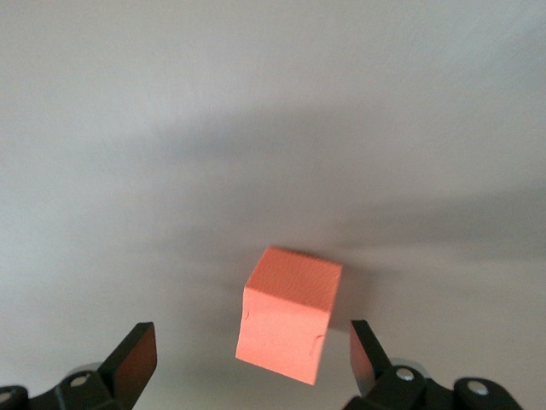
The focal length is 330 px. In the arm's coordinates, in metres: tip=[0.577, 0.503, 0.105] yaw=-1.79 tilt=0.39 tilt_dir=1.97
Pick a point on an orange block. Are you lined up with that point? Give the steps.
Orange block: at (291, 289)
Where the gripper would land: (282, 276)
Error right in the picture ~ 0.006 m
Error up in the picture ~ -0.006 m
Picture right, in the arm's axes = (cos(yaw), sin(yaw)) = (cos(-1.79), sin(-1.79)) = (-0.217, -0.976)
Picture up, in the arm's axes = (-sin(yaw), cos(yaw)) = (0.976, -0.217)
Move = error right * picture right + error up * picture up = 0.006 * (-0.217, -0.976) + (-0.006) * (0.976, -0.217) = (-0.007, -0.005) m
Target = tip + move = (0.577, 0.503) + (-0.007, -0.005) = (0.570, 0.498) m
Length of the move = sqrt((-0.007)**2 + (-0.005)**2) = 0.009 m
Lined up (within 0.02 m)? 0.009 < 0.02, so yes
